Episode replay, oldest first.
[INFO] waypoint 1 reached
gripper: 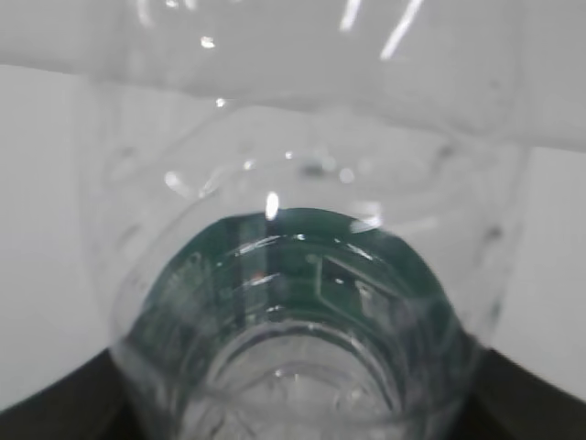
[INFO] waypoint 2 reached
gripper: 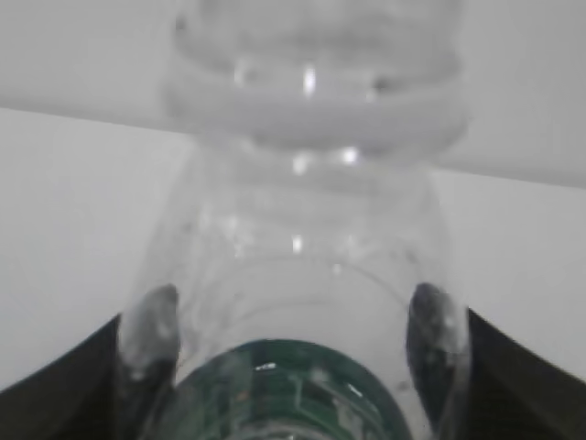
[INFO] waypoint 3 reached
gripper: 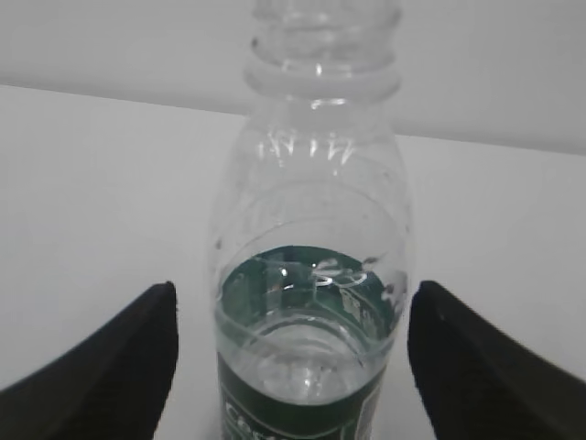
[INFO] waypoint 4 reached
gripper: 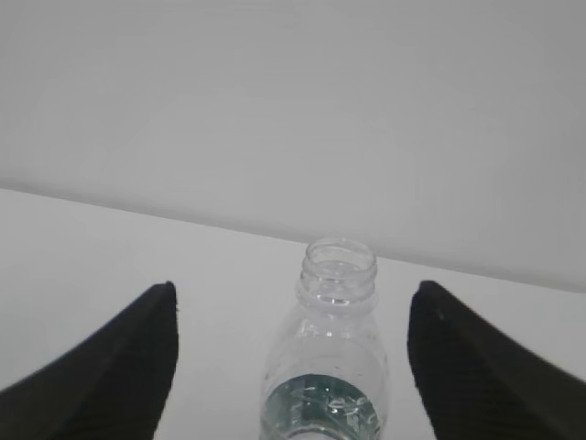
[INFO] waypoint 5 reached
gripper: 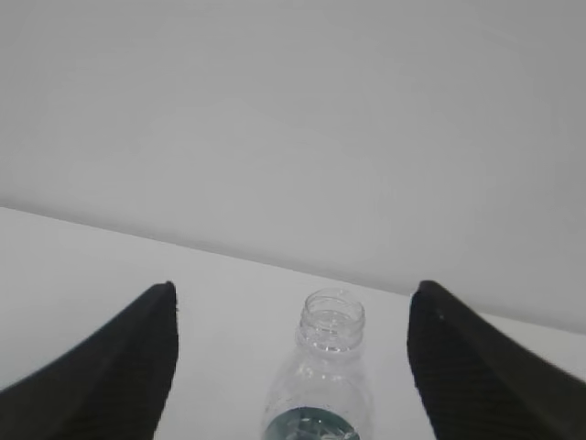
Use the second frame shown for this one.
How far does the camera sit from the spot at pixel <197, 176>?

335 mm from the camera.

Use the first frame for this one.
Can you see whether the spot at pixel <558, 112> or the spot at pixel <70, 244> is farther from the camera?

My answer is the spot at pixel <558, 112>.

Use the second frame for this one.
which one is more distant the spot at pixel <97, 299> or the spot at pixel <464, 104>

The spot at pixel <464, 104> lies farther out.

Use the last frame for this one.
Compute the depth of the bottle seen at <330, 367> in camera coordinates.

About 198 mm.

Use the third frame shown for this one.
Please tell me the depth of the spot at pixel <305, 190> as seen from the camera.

About 331 mm from the camera.

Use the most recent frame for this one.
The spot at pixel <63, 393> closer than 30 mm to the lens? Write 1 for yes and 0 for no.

0

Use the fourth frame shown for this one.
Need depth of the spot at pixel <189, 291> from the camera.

Somewhere near 416 mm.

